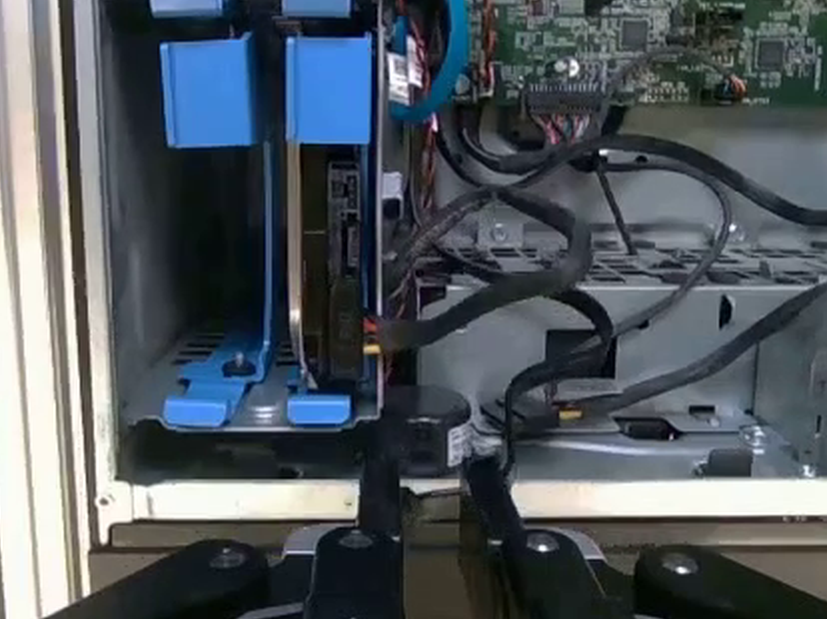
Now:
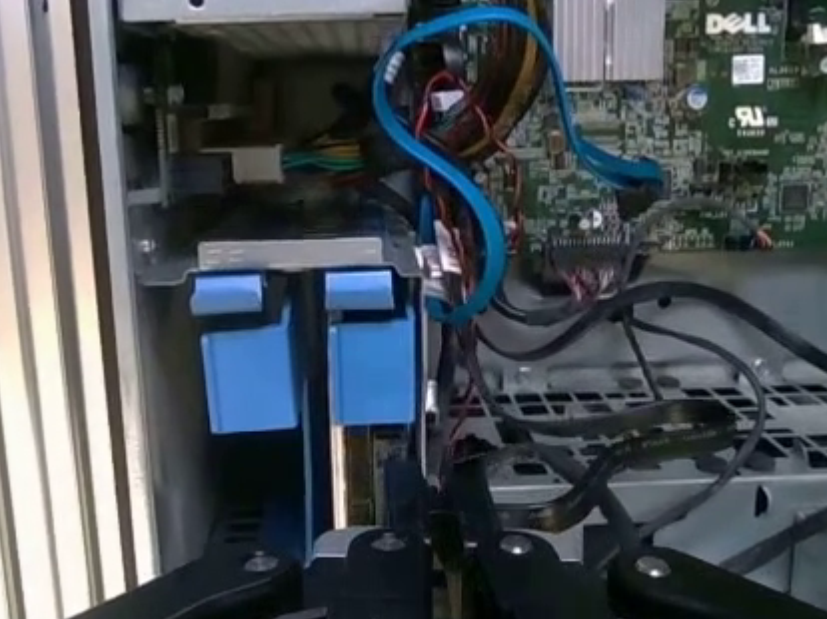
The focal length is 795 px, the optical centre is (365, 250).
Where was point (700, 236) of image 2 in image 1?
[676, 90]
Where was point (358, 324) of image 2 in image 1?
[316, 38]
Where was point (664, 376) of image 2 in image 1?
[640, 240]
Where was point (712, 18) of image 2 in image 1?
out of view
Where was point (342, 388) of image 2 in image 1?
[298, 103]
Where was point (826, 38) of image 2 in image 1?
out of view
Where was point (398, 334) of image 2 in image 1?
[355, 52]
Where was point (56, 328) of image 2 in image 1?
[37, 170]
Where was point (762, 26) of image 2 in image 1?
out of view
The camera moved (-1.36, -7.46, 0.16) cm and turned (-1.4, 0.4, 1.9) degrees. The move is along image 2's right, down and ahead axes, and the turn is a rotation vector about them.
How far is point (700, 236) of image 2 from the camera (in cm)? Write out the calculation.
In image 1: (676, 90)
Lens distortion: small
Corrected for the turn = (676, 90) rotated by (1.4, -0.4, -1.9) degrees = (665, 60)
Shift in y = 60 − 236 = -176 px
Pixels from centre = 60 − 250 = -190 px
Depth = (focal length × move down − pixels from centre × move ahead) ÷ shift = (795 × (-7.46) − (-190) × 0.16) ÷ (-176) = (-5930.7 − (-30.4)) ÷ (-176) = -5900.3 ÷ (-176) = 33.5 cm
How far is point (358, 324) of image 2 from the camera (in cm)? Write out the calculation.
In image 1: (316, 38)
Lens distortion: small
Corrected for the turn = (316, 38) rotated by (1.4, -0.4, -1.9) degrees = (303, 19)
Shift in y = 19 − 324 = -305 px
Pixels from centre = 19 − 250 = -231 px
Depth = (focal length × move down − pixels from centre × move ahead) ÷ shift = (795 × (-7.46) − (-231) × 0.16) ÷ (-305) = (-5930.7 − (-36.96)) ÷ (-305) = -5893.74 ÷ (-305) = 19.3 cm
